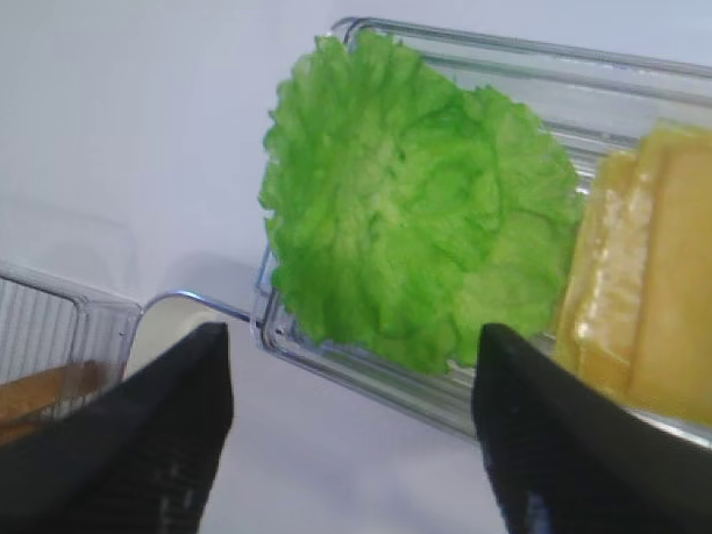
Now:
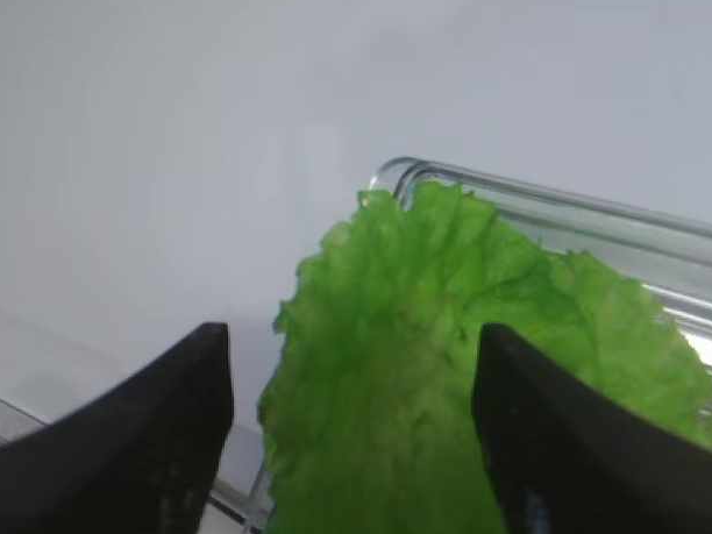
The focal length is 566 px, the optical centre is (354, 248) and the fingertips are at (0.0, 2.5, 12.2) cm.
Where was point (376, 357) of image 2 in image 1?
[338, 165]
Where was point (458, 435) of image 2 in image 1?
[402, 227]
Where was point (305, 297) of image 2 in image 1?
[284, 109]
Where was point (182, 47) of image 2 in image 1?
out of view
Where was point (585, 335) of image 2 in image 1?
[489, 147]
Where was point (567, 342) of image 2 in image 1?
[476, 152]
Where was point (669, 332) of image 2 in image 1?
[547, 140]
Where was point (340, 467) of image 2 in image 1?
[319, 237]
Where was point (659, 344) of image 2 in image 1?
[540, 149]
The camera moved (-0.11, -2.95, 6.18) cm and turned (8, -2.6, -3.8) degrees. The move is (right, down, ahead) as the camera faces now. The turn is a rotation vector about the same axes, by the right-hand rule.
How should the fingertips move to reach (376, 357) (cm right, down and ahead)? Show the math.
Same point in image 1: (338, 165)
Lens distortion: small
Corrected for the turn = (338, 165) rotated by (-8, 2.6, 3.8) degrees = (367, 245)
Parallax in y = 245 - 357 = -112 px
Pixels from centre = 245 - 248 = -3 px
Depth = (focal length * move down - pixels from centre * move ahead) / parallax = (566 * (-2.95) - (-3) * 6.18) / (-112) = (-1669.7 - (-18.54)) / (-112) = -1651.16 / (-112) = 14.7 cm
Right of the camera = (x - centre x) * depth / focal length = (376 - 354) * 14.7 / 566 = 0.6 cm
Down from the camera = (y - centre y) * depth / focal length = (357 - 248) * 14.7 / 566 = 2.8 cm
From the fingertips = (right, down, depth) - fingertips = (0.6, 2.8, 14.7) - (0.0, 2.5, 12.2) = (0.6, 0.3, 2.5) cm
Between the fingers? no
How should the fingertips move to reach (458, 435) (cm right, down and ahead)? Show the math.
Same point in image 1: (402, 227)
Lens distortion: small
Corrected for the turn = (402, 227) rotated by (-8, 2.6, 3.8) degrees = (427, 310)
Parallax in y = 310 - 435 = -125 px
Pixels from centre = 310 - 248 = 62 px
Depth = (focal length * move down - pixels from centre * move ahead) / parallax = (566 * (-2.95) - 62 * 6.18) / (-125) = (-1669.7 - 383.16) / (-125) = -2052.86 / (-125) = 16.4 cm
Right of the camera = (x - centre x) * depth / focal length = (458 - 354) * 16.4 / 566 = 3.0 cm
Down from the camera = (y - centre y) * depth / focal length = (435 - 248) * 16.4 / 566 = 5.4 cm
From the fingertips = (right, down, depth) - fingertips = (3.0, 5.4, 16.4) - (0.0, 2.5, 12.2) = (3.0, 2.9, 4.2) cm
Between the fingers? no
